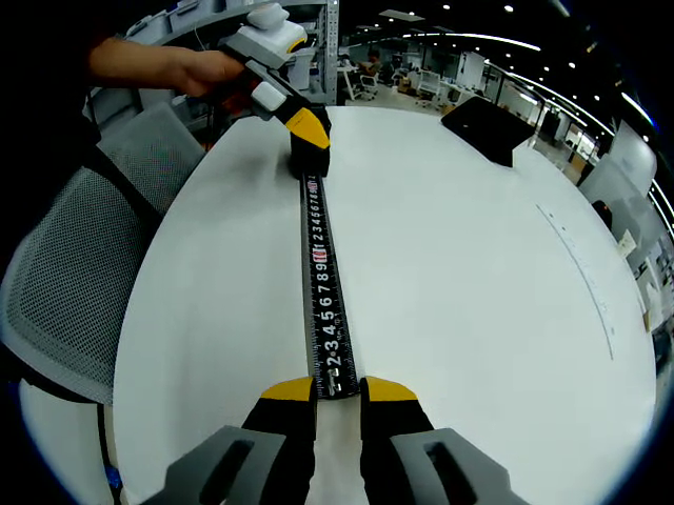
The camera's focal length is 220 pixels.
I'd like the distance from the camera to the spot at <445, 397>. (Unit: mm) 120
Taking depth into account, what's the distance between the spot at <191, 402> and the spot at <215, 250>? (Unit: mm) 134
What distance is the spot at <191, 402> from the camera at? (Unit: mm) 109
Guess how far the spot at <359, 401> is from the lens. (Unit: mm) 118
Tell me the distance from the viewpoint to the spot at <186, 396>. (Unit: mm) 110
From where this photo was taken, how far away is the spot at <215, 250>? (Unit: mm) 185
